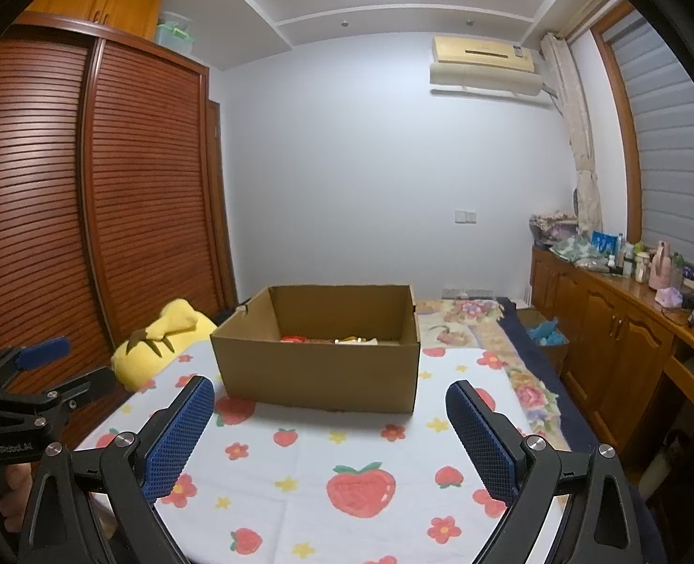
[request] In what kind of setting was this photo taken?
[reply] It was taken indoors, in a room with wooden cabinets and white walls.
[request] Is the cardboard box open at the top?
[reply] Yes, it is open.
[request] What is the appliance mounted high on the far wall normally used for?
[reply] It is an air conditioner, normally used to cool or heat the air in a room.
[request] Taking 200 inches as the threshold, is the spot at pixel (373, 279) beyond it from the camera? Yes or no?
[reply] No
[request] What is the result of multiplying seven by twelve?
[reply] Eighty-four.
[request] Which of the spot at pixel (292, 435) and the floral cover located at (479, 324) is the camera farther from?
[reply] floral cover located at (479, 324)
